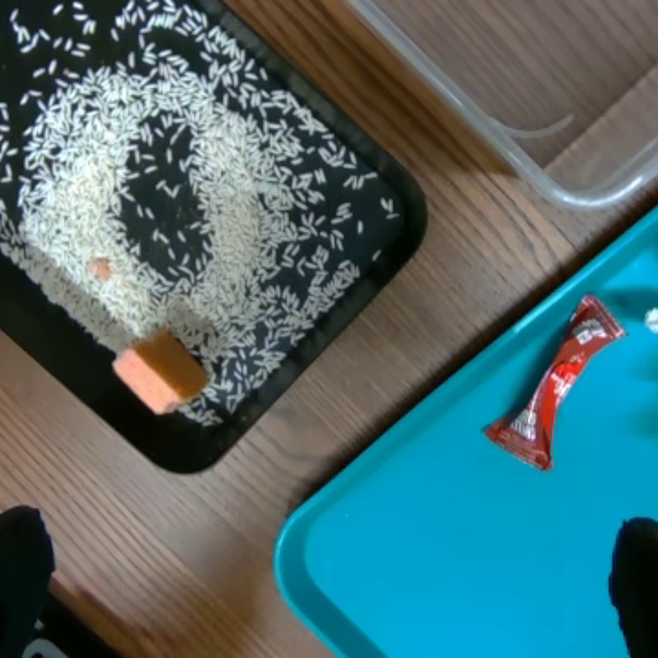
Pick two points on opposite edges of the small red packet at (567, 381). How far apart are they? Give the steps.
Actual size: about 8.0 cm
Endpoints: (514, 455), (613, 319)
Apparent size = sqrt((613 - 514)^2 + (455 - 319)^2) = 168 px
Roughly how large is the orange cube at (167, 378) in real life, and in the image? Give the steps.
Actual size: about 3.8 cm
Endpoints: (133, 344), (189, 399)
Apparent size = sqrt((189 - 133)^2 + (399 - 344)^2) = 78 px
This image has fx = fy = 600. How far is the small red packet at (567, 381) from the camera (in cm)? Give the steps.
Distance = focal length * actual size / apparent size = 600 * 8.0 / 168 = 28.6 cm
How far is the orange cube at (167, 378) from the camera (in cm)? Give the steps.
Distance = focal length * actual size / apparent size = 600 * 3.8 / 78 = 29.2 cm
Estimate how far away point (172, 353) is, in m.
0.31
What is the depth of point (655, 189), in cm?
27.5
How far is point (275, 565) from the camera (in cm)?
32.8
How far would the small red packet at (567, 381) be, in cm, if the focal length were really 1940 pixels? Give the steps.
Distance = focal length * actual size / apparent size = 1940 * 8.0 / 168 = 92.4 cm
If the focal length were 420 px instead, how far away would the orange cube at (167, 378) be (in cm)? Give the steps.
Distance = focal length * actual size / apparent size = 420 * 3.8 / 78 = 20.5 cm
